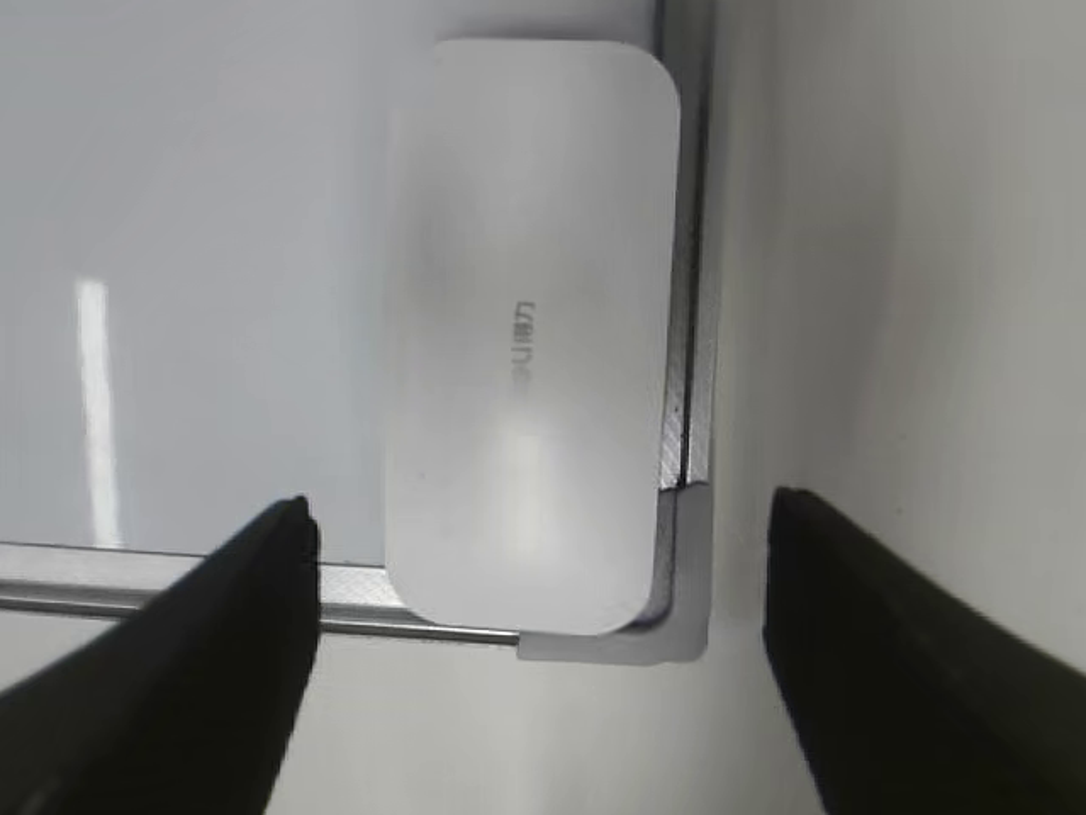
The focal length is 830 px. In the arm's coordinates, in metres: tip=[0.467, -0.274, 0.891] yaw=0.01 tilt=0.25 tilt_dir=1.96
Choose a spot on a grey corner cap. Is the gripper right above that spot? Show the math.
Grey corner cap: at (671, 586)
Going straight down, the gripper lands at: (562, 425)
Error right in the picture ≈ 0.027 m
Error up in the picture ≈ -0.044 m
Picture right, in the arm's axes = (cos(yaw), sin(yaw)) = (cos(0.01), sin(0.01)) = (1.000, 0.010)
Picture up, in the arm's axes = (-sin(yaw), cos(yaw)) = (-0.010, 1.000)
Move = error right × picture right + error up × picture up = 0.027 × (1.000, 0.010) + (-0.044) × (-0.010, 1.000) = (0.027, -0.044) m
Target = tip + move = (0.467, -0.274) + (0.027, -0.044) = (0.494, -0.318) m
Length of the move = √(0.027² + (-0.044)²) = 0.052 m
Lined up (within 0.02 m)? 0.052 ≥ 0.02, so no
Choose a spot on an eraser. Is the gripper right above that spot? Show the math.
Eraser: at (528, 331)
Going straight down, the gripper lands at: (562, 425)
Error right in the picture ≈ -0.009 m
Error up in the picture ≈ 0.021 m
Picture right, in the arm's axes = (cos(yaw), sin(yaw)) = (cos(0.01), sin(0.01)) = (1.000, 0.010)
Picture up, in the arm's axes = (-sin(yaw), cos(yaw)) = (-0.010, 1.000)
Move = error right × picture right + error up × picture up = -0.009 × (1.000, 0.010) + 0.021 × (-0.010, 1.000) = (-0.009, 0.021) m
Target = tip + move = (0.467, -0.274) + (-0.009, 0.021) = (0.458, -0.253) m
Length of the move = √((-0.009)² + 0.021²) = 0.023 m
Lined up (within 0.02 m)? 0.023 ≥ 0.02, so no
